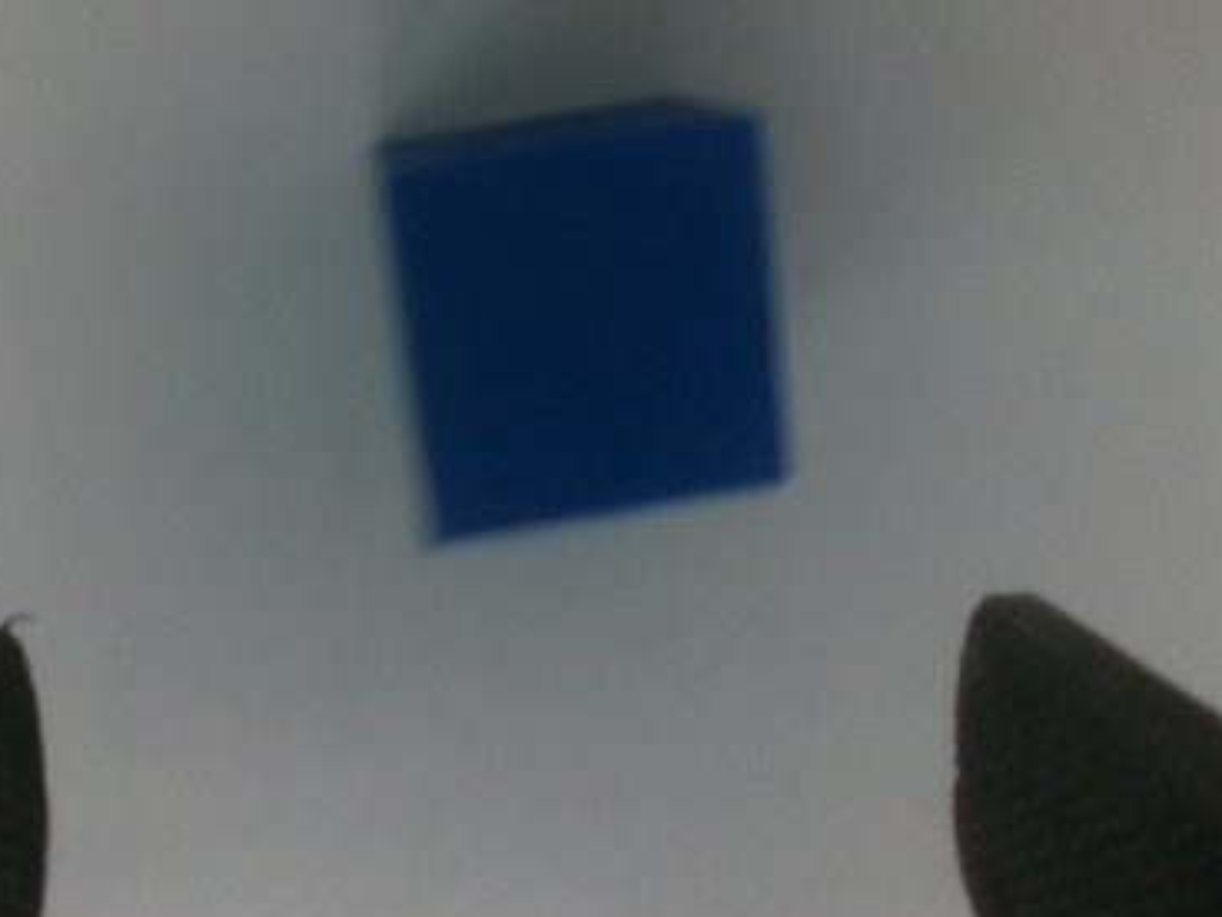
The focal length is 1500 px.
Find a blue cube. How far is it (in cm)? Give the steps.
Position in the image: (576, 220)
Endpoints: (408, 340), (770, 289)
Apparent span = sqrt((770 - 408)^2 + (340 - 289)^2) = 366 px
True span ≈ 4.8 cm
Depth = focal length * true span / apparent span = 1500 * 4.8 / 366 = 19.7 cm
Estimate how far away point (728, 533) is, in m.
0.257
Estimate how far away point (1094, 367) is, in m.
0.254
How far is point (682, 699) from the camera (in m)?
0.264
